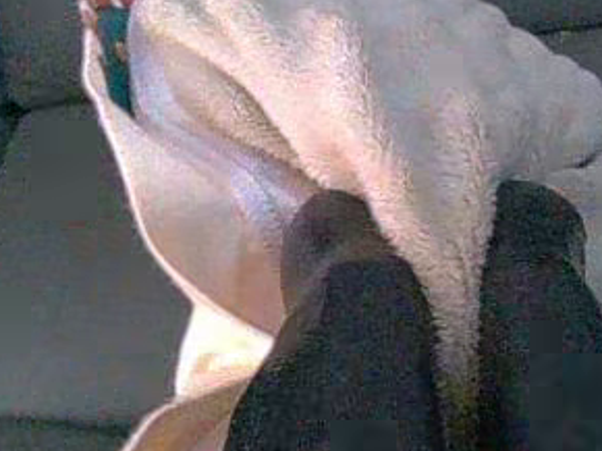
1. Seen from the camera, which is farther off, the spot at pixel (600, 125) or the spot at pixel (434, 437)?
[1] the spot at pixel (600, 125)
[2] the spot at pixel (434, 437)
1
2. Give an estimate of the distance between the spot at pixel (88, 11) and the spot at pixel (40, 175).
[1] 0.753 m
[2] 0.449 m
2
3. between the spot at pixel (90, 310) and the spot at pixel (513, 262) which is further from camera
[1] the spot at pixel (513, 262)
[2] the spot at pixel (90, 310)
2
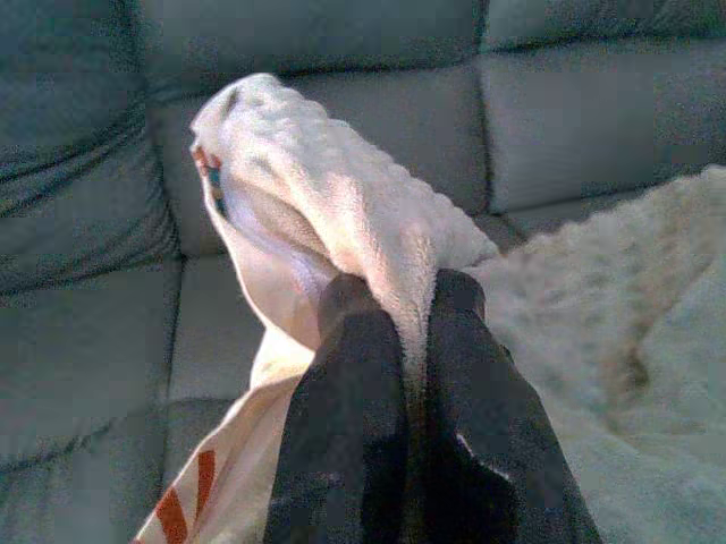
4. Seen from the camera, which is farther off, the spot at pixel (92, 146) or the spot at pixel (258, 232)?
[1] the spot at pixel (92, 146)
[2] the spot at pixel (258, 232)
1
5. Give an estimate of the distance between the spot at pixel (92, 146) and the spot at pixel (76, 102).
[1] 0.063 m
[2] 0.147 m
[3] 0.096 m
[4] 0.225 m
1
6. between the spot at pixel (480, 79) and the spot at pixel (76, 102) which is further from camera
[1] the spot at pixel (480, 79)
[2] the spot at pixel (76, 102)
1
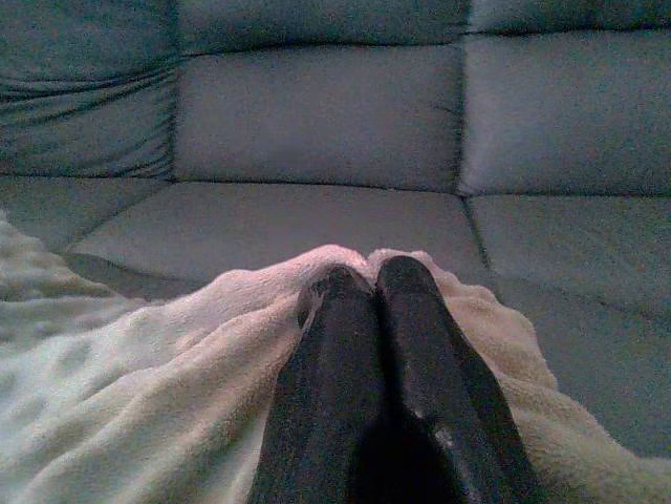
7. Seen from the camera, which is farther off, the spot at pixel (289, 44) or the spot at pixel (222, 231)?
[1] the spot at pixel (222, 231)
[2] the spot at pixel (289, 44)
2
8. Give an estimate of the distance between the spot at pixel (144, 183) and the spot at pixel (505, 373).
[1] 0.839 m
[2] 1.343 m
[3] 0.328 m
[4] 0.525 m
1
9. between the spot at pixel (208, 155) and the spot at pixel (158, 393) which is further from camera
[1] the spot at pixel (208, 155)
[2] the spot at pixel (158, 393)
1
